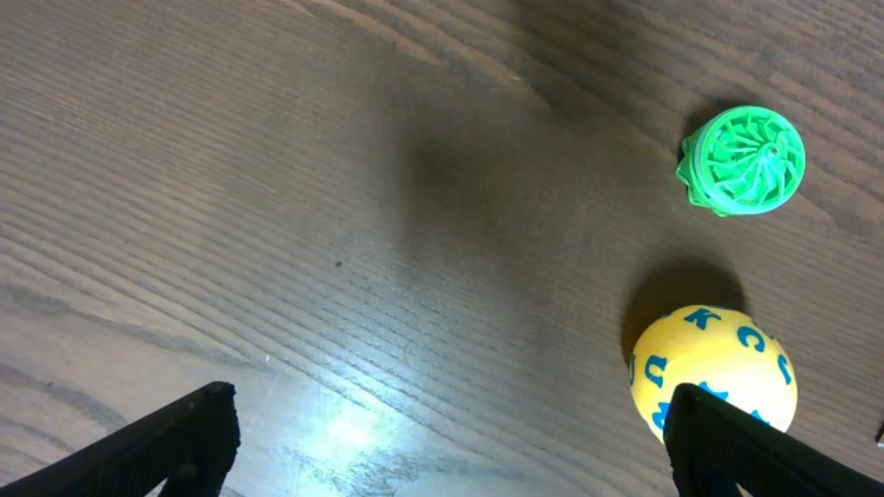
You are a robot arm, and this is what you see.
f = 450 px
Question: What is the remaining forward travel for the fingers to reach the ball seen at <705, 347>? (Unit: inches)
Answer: About 2.9 inches.

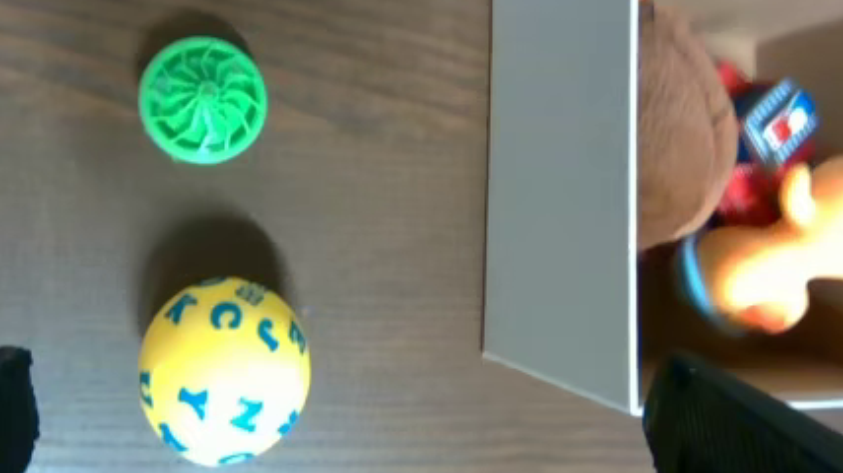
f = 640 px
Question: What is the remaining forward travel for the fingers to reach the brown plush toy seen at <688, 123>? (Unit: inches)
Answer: About 6.3 inches.

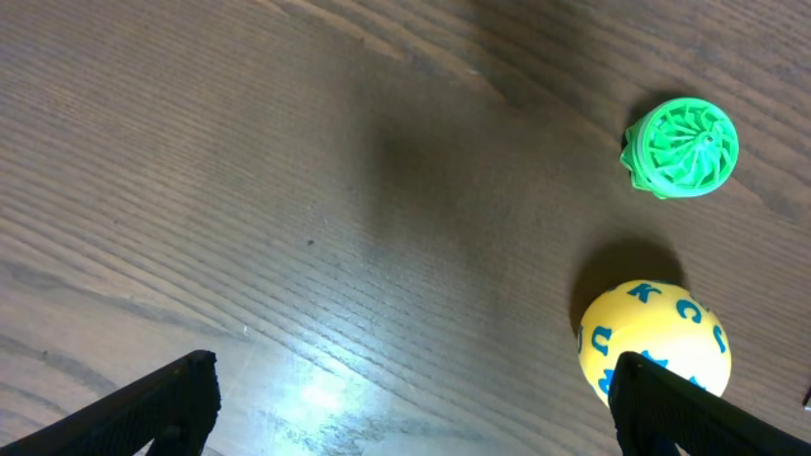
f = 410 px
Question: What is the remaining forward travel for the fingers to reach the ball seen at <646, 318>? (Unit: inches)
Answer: About 2.9 inches.

